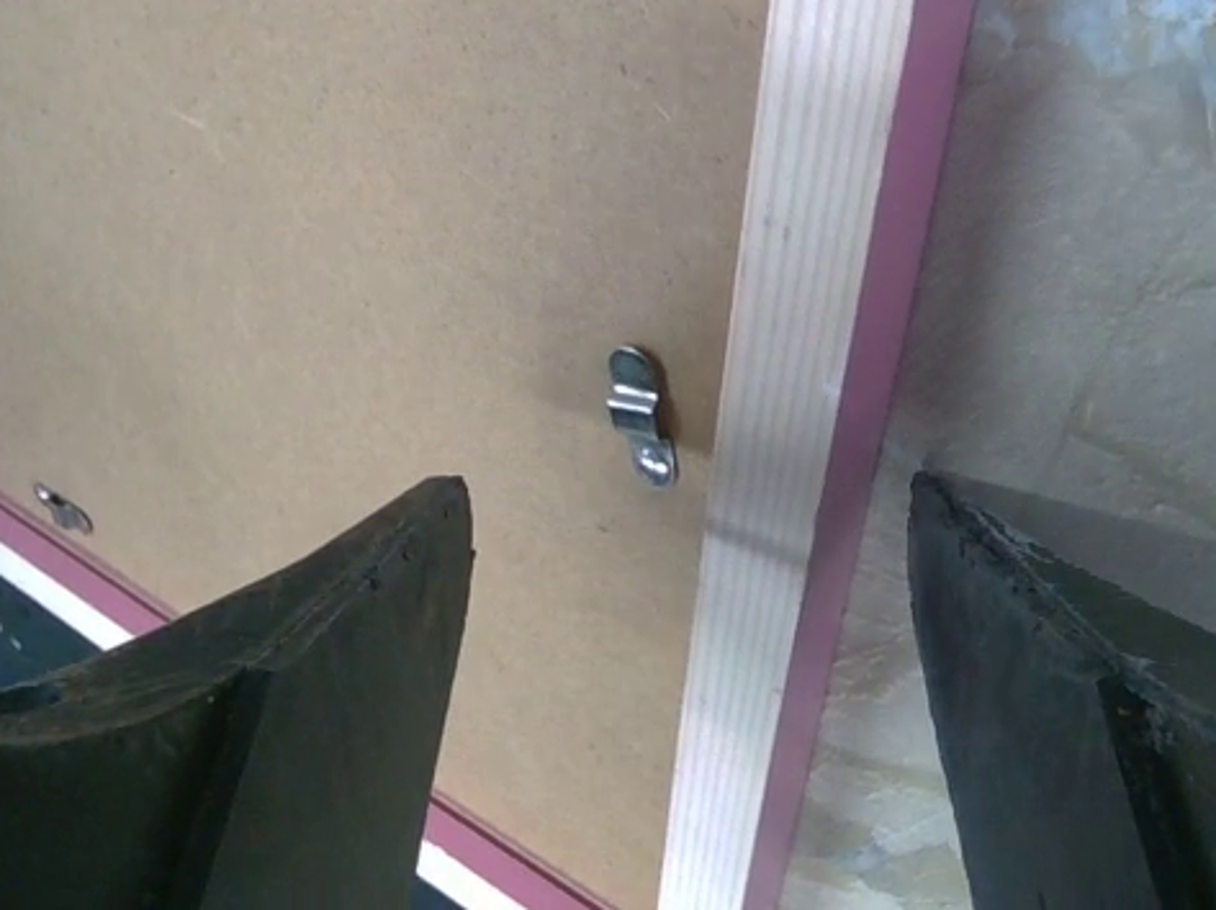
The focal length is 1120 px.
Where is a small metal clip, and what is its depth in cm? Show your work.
Position in the image: (636, 376)
Endpoints: (626, 347), (652, 483)
Size in the image = √((652 - 626)² + (483 - 347)²) = 138 px
True size ≈ 2.1 cm
Depth = focal length × true size / size in the image = 1120 × 2.1 / 138 = 17.0 cm
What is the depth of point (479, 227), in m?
0.165
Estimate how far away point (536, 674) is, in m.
0.209
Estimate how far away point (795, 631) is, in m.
0.155
